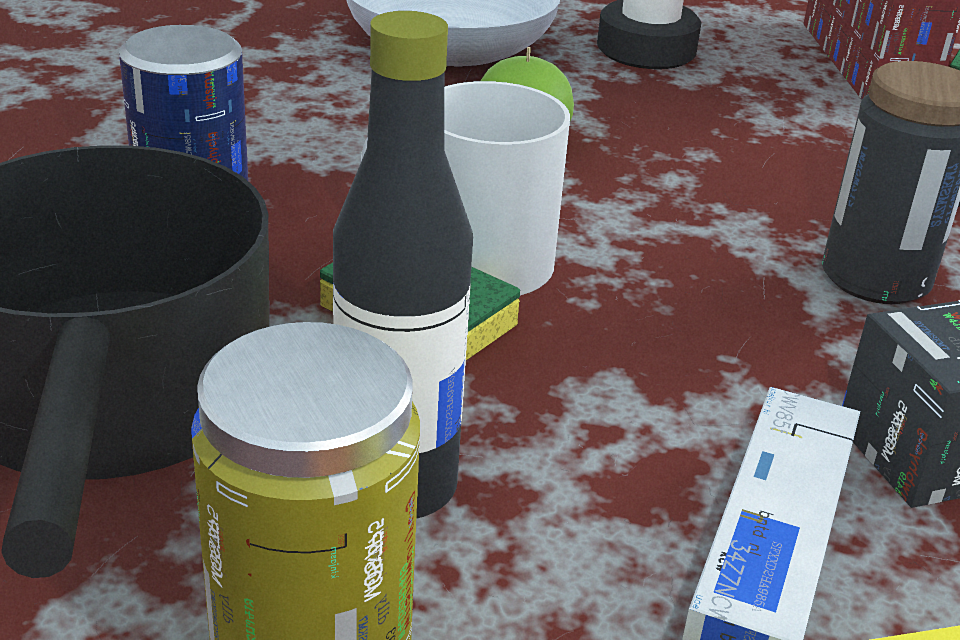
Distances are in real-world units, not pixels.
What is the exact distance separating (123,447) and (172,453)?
25 millimetres

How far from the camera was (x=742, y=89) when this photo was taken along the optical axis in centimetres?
104.6

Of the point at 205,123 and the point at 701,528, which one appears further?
the point at 205,123

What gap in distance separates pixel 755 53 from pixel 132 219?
63.3 centimetres

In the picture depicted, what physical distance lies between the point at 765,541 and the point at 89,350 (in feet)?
0.971

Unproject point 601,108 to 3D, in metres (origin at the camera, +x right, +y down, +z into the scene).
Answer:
(0.097, -0.169, 0.996)

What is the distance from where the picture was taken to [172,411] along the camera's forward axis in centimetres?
59.1

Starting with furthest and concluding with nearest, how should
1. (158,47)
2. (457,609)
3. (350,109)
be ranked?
(350,109), (158,47), (457,609)

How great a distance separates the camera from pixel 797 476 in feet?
1.875

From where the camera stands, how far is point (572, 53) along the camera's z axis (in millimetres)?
1091

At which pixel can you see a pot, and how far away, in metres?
(155, 352), 0.567 metres

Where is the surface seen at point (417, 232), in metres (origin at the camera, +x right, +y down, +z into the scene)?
(-0.025, -0.036, 0.506)

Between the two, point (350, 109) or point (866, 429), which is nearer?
point (866, 429)

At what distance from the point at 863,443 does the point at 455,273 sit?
0.840 feet

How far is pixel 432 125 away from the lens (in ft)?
1.622

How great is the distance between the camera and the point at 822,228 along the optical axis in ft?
2.790

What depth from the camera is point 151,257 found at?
0.716 meters

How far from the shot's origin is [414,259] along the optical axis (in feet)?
1.669
